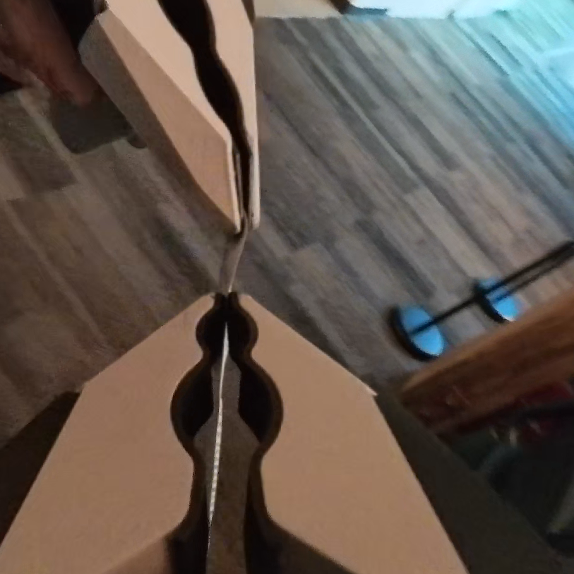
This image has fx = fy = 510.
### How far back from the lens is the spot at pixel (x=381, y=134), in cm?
284.0

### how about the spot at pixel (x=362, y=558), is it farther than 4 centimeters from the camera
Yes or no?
yes

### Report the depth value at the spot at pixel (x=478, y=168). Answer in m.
3.289

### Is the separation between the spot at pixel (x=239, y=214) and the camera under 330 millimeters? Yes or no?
yes

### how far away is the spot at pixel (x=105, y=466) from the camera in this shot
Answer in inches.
2.9

